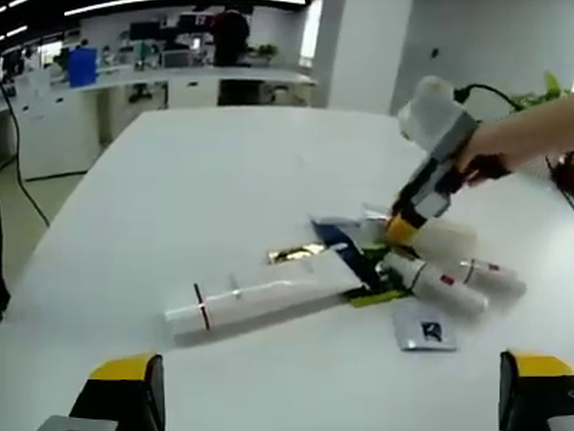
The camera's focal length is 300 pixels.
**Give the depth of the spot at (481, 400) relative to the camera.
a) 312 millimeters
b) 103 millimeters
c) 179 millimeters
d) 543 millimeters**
c) 179 millimeters

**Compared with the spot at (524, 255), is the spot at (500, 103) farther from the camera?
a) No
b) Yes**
b) Yes

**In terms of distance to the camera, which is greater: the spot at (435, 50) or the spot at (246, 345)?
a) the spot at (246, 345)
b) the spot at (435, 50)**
b) the spot at (435, 50)

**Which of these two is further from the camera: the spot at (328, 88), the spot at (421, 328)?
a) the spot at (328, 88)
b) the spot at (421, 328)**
a) the spot at (328, 88)

